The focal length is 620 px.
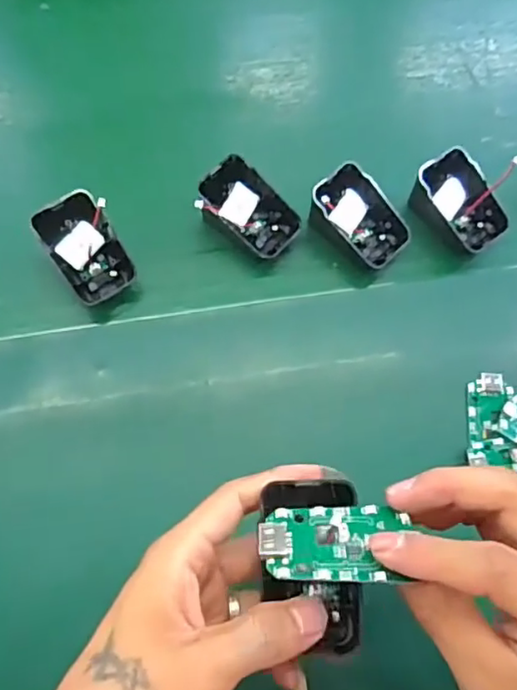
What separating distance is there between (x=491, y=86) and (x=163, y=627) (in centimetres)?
47.8

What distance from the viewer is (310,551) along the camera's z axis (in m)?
0.248

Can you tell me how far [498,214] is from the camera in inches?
17.04

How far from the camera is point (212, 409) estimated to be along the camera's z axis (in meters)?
0.382

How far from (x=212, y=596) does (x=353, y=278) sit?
0.797ft

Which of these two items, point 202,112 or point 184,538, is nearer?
point 184,538

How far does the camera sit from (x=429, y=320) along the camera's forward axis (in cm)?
41.4

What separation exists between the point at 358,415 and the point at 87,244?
0.208 meters

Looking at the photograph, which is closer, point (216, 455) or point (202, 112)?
point (216, 455)

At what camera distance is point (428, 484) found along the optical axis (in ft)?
0.823

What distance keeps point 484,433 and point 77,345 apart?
0.850 ft

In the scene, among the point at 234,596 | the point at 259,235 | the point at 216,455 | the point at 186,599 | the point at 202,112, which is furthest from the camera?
the point at 202,112

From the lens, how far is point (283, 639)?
0.243 meters

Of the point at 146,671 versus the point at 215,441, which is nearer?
the point at 146,671

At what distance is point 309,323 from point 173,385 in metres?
0.096

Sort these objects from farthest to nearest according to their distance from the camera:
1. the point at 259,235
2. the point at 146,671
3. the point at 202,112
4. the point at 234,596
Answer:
the point at 202,112 > the point at 259,235 > the point at 234,596 > the point at 146,671

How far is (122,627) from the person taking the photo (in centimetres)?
23.8

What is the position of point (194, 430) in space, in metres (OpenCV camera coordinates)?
(-0.040, 0.052, 0.381)

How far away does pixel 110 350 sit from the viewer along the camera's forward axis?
15.21 inches

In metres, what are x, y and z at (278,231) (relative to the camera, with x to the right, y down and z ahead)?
(0.014, -0.079, 0.428)

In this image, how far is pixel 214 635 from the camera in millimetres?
236

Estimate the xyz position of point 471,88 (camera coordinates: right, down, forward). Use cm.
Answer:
(17.6, -21.3, 50.9)

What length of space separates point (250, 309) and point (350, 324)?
6.6 centimetres
